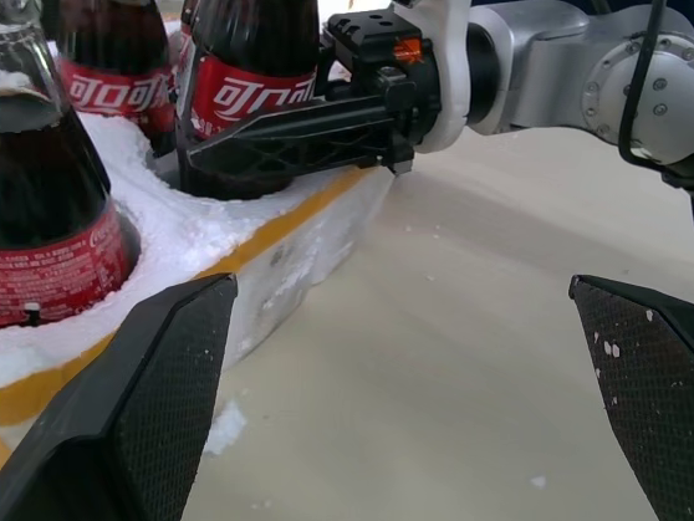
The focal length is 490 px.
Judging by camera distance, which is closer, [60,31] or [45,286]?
[45,286]

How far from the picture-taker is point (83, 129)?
0.151 m

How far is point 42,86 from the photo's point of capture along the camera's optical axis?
0.133 meters

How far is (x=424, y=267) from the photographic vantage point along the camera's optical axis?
0.342m

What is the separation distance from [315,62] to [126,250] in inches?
4.11

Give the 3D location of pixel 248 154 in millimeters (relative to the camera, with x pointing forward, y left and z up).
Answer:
(191, 38, 41)

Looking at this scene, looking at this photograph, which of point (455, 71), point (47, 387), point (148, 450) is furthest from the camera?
point (455, 71)

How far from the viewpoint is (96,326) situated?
0.490 feet

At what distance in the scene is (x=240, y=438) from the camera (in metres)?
0.228

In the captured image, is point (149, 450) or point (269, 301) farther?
point (269, 301)

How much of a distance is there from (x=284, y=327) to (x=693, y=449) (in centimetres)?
23.2

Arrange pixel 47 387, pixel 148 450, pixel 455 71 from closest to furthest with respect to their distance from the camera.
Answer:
pixel 148 450 < pixel 47 387 < pixel 455 71

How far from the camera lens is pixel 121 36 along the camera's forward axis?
8.55 inches

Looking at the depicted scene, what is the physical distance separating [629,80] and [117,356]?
23.8cm

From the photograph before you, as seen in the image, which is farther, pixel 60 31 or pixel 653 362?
pixel 60 31

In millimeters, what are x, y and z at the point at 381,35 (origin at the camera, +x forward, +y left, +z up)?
(202, -14, 94)

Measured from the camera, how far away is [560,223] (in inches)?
16.60

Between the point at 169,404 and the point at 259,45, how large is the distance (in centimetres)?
15.2

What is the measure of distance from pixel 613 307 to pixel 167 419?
7.6cm

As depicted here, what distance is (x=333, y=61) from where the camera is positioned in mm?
229

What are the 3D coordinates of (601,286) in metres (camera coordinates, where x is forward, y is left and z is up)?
(0.093, -0.049, -0.005)

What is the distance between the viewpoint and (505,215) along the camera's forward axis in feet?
1.359

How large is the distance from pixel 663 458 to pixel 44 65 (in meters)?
0.166
